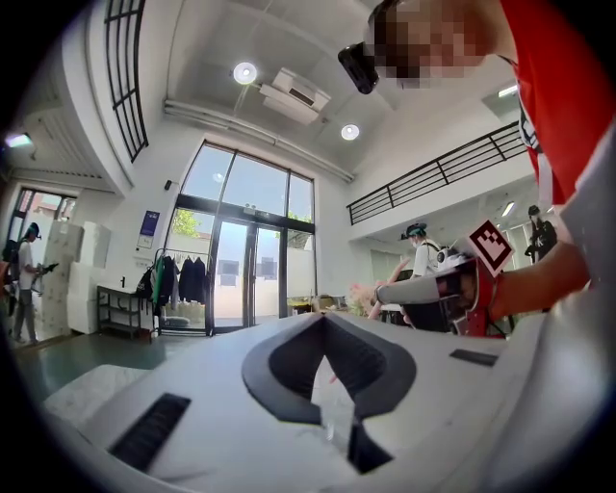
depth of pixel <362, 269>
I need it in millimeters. 5059 millimeters
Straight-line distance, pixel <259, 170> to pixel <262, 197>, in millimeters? 915 millimeters
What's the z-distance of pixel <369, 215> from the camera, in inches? 179.5 inches
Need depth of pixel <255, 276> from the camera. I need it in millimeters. 3131 millimeters
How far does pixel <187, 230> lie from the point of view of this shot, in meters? 2.468 meters
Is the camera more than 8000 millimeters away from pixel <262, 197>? no
